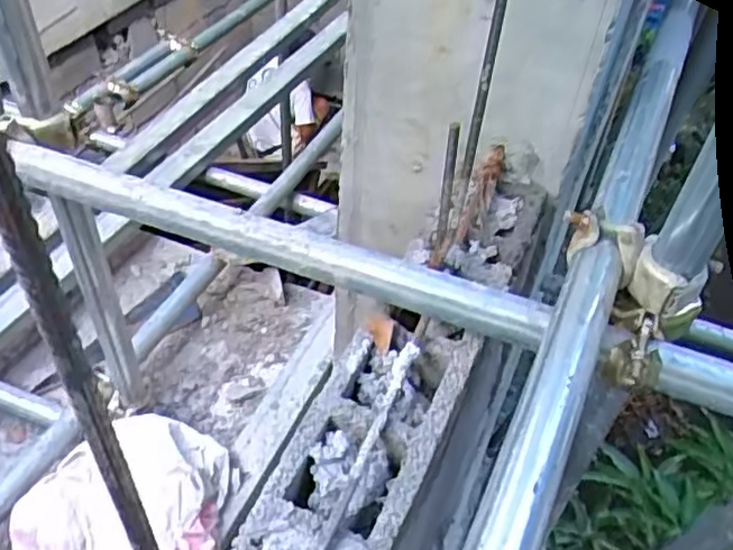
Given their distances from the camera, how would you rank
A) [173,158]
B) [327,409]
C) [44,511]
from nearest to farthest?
1. [327,409]
2. [44,511]
3. [173,158]

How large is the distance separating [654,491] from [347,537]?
6.138 ft

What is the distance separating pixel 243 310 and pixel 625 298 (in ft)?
3.577

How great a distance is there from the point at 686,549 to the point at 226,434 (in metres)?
0.818

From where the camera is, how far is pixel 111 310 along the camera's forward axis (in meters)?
1.169

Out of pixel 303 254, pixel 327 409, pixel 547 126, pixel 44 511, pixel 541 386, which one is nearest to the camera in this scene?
pixel 541 386

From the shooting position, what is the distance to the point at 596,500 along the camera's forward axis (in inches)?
87.64

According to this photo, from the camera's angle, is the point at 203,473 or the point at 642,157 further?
the point at 203,473

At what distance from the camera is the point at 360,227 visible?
118.3cm

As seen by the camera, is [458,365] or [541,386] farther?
[458,365]

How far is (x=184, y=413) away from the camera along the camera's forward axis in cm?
143.4

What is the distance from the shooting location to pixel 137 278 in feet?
5.777

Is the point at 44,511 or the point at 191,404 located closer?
the point at 44,511

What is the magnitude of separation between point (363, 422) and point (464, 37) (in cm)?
50.0

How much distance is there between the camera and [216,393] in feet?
4.839

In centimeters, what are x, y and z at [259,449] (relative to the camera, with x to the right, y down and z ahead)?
(-19.0, 31.0, 128.0)

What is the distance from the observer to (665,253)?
26.09 inches

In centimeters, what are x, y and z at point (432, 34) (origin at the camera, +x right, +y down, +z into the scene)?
(8.3, -30.4, 90.9)

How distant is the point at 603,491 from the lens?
224.2 centimetres

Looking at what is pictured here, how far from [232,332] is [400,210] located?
652mm

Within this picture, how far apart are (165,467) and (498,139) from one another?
0.722 meters

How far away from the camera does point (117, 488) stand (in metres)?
0.285

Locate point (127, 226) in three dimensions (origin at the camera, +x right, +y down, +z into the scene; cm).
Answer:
(-57.3, -11.7, 172.7)
